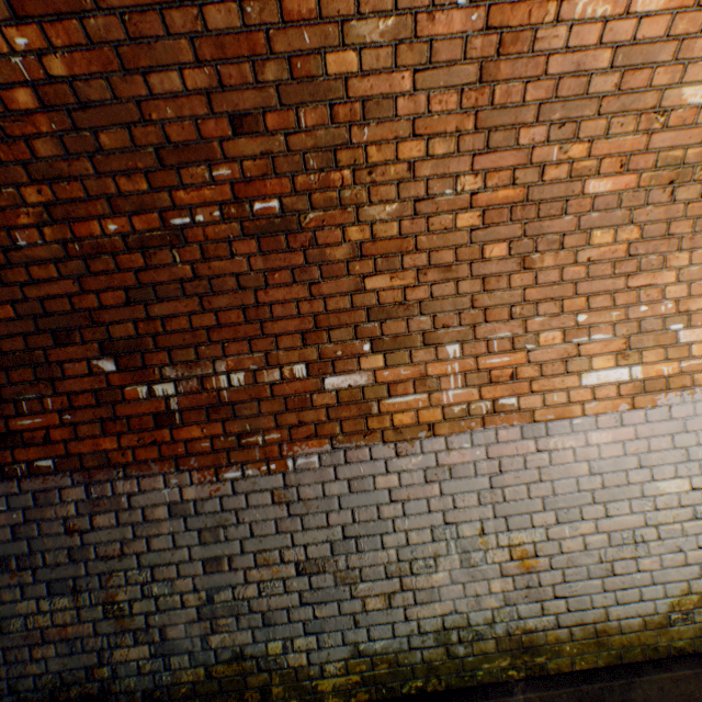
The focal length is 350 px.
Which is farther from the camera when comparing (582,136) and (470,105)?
(582,136)

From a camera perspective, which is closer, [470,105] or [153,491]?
[470,105]

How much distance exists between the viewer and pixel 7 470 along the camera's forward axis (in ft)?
6.86

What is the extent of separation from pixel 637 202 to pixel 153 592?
365 cm

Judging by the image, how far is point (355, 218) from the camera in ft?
6.27

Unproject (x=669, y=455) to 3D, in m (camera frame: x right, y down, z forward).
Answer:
(1.98, 0.65, 2.19)

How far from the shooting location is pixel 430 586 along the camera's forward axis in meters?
2.17

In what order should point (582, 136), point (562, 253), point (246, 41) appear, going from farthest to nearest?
point (562, 253)
point (582, 136)
point (246, 41)

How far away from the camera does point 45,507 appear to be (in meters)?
2.11

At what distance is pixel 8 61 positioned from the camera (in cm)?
144

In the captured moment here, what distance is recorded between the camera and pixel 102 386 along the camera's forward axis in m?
2.07

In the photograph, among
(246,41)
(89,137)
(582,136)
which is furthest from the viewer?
(582,136)

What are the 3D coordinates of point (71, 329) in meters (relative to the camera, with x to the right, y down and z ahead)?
(-1.60, -0.12, 2.01)

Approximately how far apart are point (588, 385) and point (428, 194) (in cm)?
151

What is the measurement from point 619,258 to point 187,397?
2.69 meters

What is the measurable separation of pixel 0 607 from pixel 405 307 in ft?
9.93

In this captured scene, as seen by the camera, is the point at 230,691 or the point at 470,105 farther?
the point at 230,691

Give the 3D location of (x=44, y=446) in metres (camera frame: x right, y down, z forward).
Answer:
(-1.82, 0.57, 2.09)

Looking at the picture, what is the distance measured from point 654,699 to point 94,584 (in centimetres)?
342

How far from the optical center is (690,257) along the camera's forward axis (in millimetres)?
2086

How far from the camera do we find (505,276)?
2061 millimetres

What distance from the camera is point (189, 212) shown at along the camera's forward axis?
72.4 inches

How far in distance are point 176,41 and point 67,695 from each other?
358 cm
